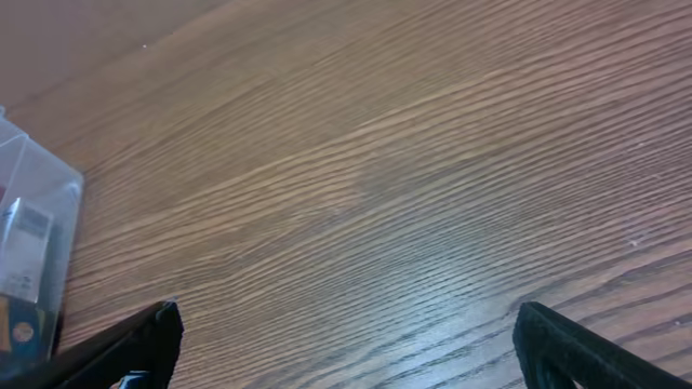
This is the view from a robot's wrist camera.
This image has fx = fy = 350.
The left-right offset of the container located at (31, 249) with respect to the end effector is 26.4 cm left.
